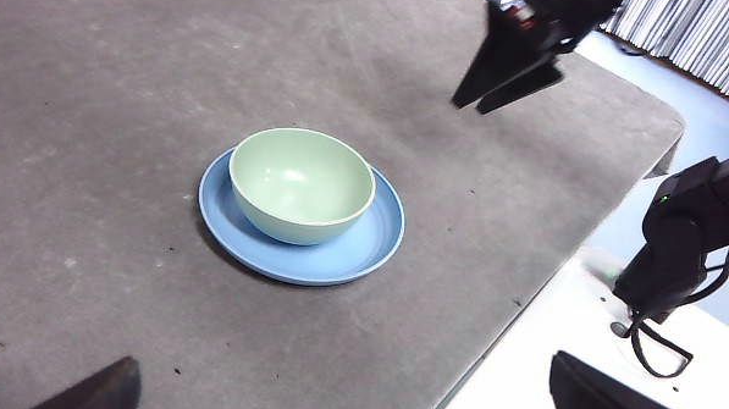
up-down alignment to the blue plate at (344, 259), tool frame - 5 inches down.
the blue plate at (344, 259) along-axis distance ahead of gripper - 15 inches.
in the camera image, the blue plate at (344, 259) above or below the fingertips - Above.
